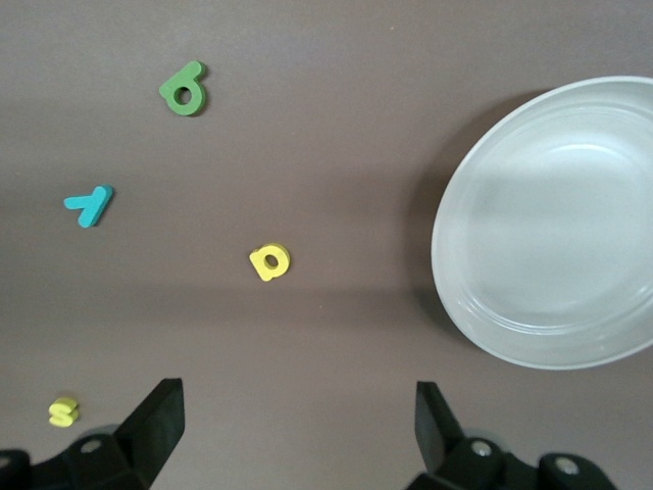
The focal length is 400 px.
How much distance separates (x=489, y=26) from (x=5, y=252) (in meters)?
0.378

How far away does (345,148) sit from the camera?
0.266 m

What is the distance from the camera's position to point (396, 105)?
25.6 cm

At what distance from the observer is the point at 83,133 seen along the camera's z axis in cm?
26.9

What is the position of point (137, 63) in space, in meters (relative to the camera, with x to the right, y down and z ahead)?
(-0.124, -0.118, 0.253)

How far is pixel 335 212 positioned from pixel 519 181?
0.126 m

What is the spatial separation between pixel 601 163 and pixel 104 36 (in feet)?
1.092

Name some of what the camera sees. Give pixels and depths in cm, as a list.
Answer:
- beige plate (551, 224): 27.3 cm

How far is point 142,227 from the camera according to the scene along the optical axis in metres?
0.289

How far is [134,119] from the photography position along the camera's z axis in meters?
0.265

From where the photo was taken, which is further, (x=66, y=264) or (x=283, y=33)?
(x=66, y=264)

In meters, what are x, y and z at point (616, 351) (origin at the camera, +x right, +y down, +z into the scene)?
(0.209, 0.076, 0.284)

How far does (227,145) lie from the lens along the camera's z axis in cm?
26.8

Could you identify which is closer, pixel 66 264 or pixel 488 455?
pixel 488 455

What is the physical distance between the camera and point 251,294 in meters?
0.304

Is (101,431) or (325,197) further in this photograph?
(101,431)

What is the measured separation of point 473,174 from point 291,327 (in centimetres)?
17.5

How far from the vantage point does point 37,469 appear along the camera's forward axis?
0.104 m
